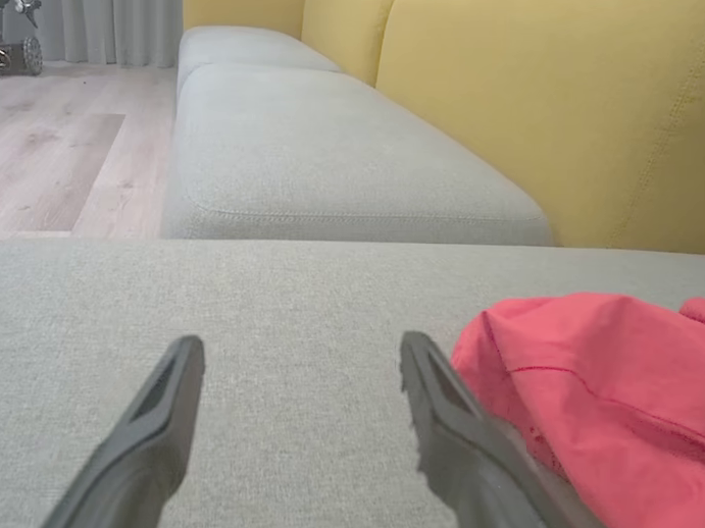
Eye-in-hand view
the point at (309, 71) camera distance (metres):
1.464
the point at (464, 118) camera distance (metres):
1.116
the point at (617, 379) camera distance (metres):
0.261
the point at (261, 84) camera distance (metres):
1.197
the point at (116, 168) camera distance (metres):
1.616
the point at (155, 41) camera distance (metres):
3.366
